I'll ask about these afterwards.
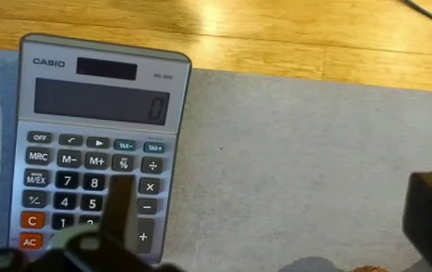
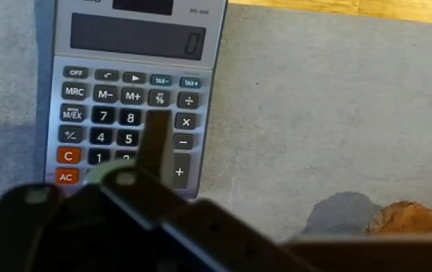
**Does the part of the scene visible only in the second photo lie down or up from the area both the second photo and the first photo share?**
Down.

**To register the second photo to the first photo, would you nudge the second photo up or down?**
Down.

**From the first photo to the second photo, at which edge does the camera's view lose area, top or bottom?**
Top.

